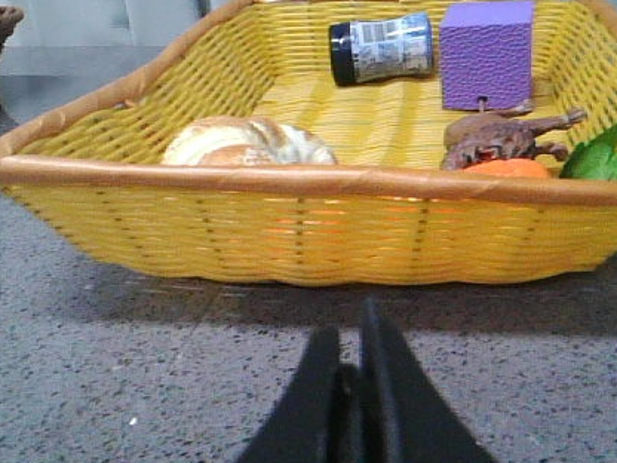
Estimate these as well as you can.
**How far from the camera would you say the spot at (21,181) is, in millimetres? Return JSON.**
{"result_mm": 276}

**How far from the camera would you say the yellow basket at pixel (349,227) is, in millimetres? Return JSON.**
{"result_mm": 272}

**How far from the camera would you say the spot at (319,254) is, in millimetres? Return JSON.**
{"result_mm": 284}

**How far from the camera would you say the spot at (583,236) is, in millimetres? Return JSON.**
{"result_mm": 266}

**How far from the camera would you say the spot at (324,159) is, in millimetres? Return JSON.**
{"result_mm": 379}

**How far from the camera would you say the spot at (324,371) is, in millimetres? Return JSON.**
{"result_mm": 97}

